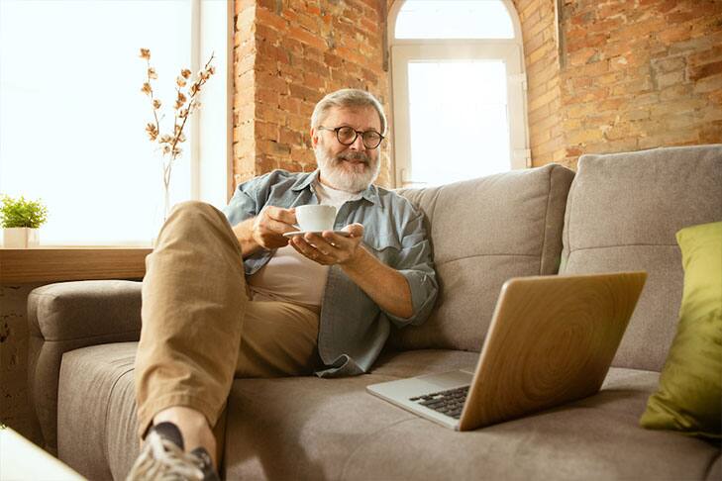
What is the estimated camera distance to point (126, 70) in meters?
2.51

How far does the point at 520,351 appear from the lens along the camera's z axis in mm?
695

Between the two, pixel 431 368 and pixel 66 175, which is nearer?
pixel 431 368

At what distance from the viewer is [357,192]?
157 centimetres

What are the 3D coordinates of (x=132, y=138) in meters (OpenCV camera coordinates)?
(-1.13, -0.51, 2.51)

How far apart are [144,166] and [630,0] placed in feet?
9.96

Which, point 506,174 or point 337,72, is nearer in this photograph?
point 506,174

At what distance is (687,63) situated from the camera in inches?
116

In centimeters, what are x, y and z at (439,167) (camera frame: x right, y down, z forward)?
(57, -53, 367)

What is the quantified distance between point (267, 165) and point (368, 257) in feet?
4.95

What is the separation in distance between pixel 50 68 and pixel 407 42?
2294 millimetres

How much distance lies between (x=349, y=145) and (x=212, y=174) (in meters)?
1.37

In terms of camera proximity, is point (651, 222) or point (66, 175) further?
point (66, 175)

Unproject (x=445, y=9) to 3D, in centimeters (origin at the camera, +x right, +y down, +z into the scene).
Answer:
(62, -171, 374)

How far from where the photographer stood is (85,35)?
2.40 meters

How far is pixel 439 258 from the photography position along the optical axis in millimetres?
1401

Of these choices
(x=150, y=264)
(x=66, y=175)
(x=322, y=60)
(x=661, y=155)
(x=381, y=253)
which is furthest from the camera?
(x=322, y=60)

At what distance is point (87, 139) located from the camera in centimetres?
239

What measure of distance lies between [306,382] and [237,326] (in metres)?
0.20

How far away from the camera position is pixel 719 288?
763 millimetres

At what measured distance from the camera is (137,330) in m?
1.54

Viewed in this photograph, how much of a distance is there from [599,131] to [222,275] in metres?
2.98

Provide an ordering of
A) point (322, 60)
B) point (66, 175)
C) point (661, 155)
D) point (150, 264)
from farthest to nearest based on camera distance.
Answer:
point (322, 60)
point (66, 175)
point (661, 155)
point (150, 264)
